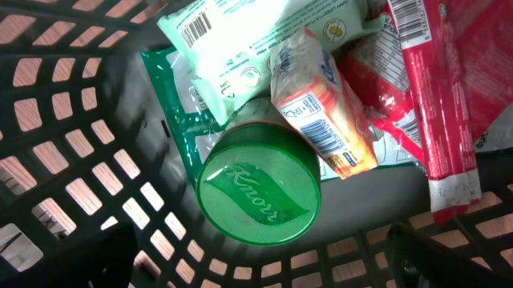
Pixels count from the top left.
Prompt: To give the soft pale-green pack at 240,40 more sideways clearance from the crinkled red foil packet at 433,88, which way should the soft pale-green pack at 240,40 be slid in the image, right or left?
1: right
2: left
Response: 2

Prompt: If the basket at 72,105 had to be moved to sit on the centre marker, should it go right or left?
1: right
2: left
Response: 1

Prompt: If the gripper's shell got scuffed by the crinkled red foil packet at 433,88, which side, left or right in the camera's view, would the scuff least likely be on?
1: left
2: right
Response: 1

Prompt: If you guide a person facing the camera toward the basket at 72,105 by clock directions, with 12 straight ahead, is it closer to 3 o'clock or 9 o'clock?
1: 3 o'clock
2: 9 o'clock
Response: 1

